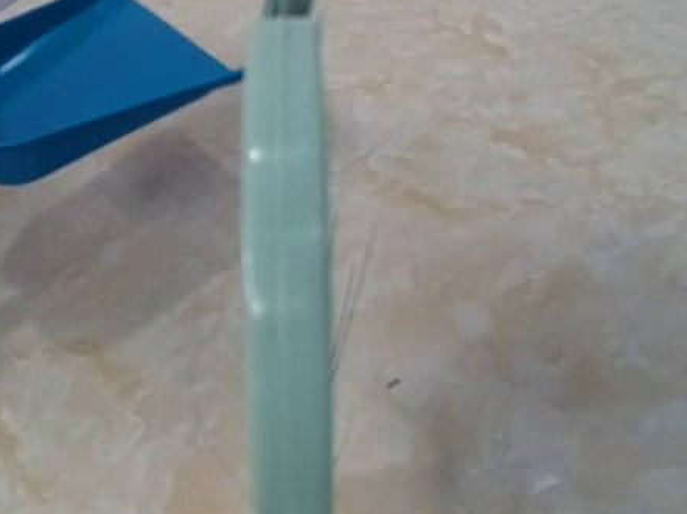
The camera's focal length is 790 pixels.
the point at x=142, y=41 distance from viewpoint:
13.6 inches
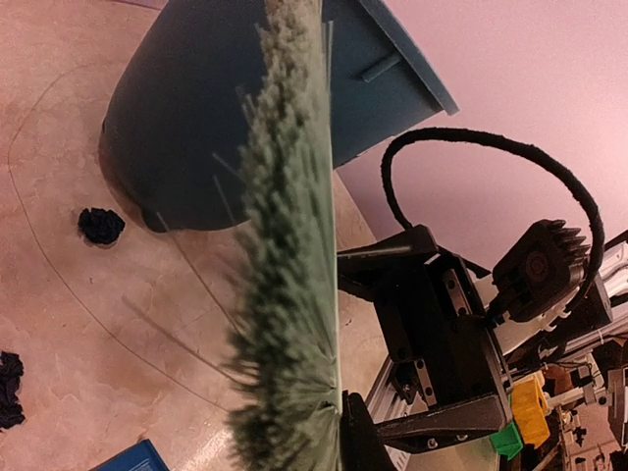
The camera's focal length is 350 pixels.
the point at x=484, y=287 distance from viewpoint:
7.8 inches
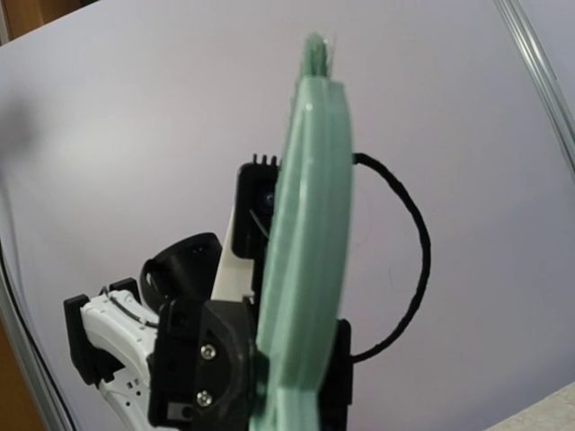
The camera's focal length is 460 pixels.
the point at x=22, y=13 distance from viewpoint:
50.6 inches
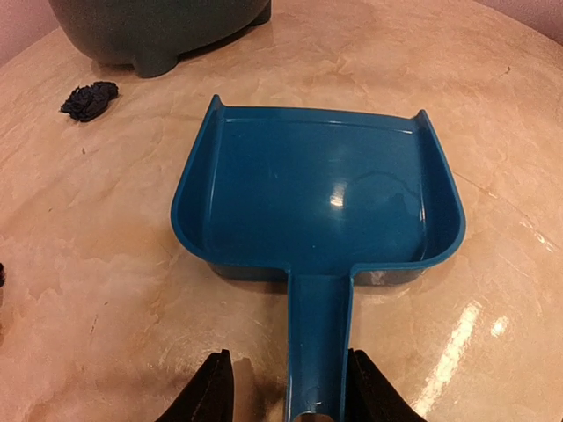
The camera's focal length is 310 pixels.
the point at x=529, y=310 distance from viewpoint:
4.1 inches
